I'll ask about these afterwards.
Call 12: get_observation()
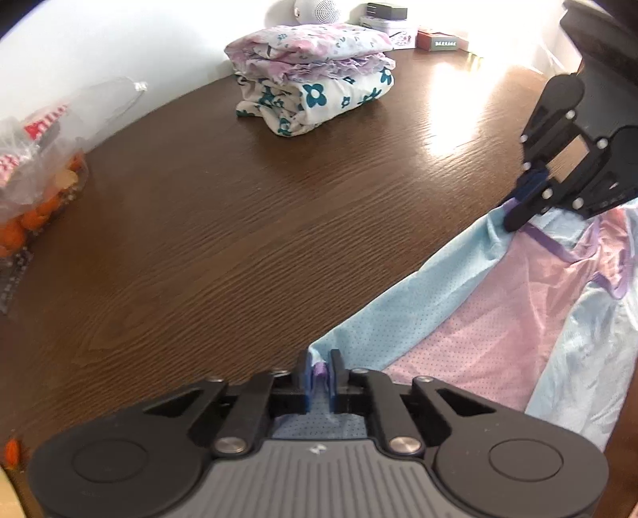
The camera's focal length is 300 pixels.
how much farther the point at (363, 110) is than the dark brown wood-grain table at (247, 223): 7.1 cm
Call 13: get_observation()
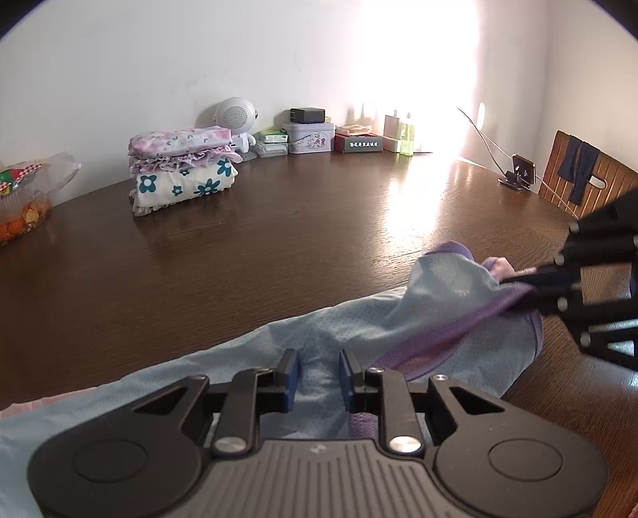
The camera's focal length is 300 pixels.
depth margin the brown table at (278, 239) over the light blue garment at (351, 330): 11.8 cm
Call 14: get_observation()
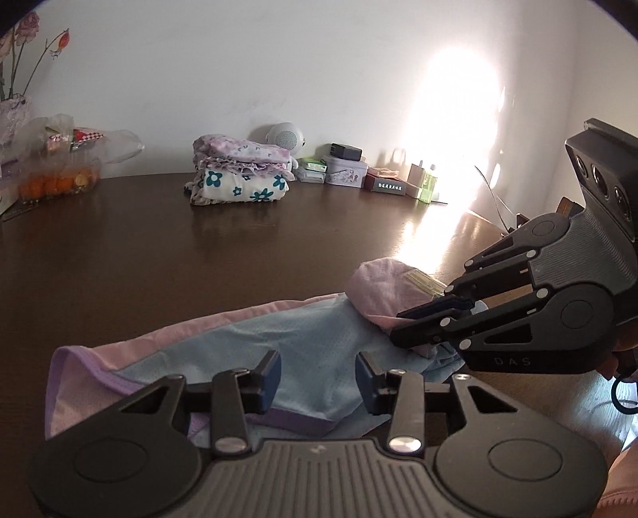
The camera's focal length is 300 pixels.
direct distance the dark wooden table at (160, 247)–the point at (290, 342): 20.6 cm
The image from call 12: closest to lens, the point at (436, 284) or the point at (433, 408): the point at (433, 408)
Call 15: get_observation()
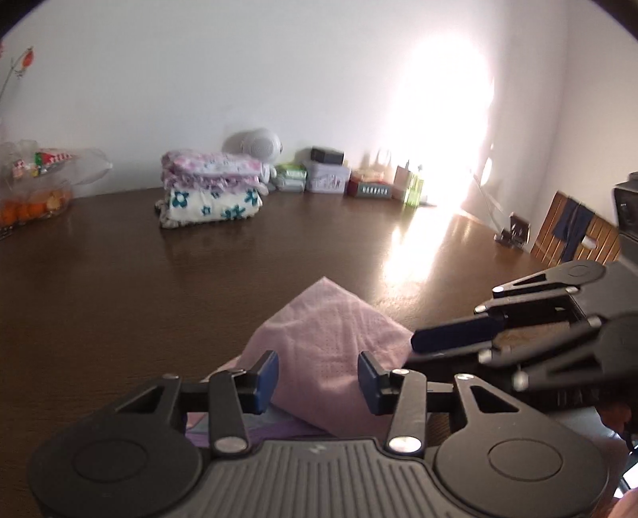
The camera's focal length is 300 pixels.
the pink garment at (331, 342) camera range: 16.6 cm
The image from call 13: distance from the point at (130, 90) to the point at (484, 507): 69.9 cm
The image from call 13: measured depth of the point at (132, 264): 25.6 cm
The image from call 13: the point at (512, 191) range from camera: 49.0 cm
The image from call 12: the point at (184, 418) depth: 6.5 cm
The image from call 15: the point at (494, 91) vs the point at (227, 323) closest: the point at (227, 323)
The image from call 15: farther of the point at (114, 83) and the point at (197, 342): the point at (114, 83)
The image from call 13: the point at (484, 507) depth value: 3.7 cm
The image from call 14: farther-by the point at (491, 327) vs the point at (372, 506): 9.9 cm
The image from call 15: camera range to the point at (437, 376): 14.8 cm
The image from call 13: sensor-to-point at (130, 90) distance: 40.2 cm
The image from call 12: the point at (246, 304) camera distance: 19.4 cm
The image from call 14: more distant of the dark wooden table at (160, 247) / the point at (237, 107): the point at (237, 107)
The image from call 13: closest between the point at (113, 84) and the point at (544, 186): the point at (113, 84)
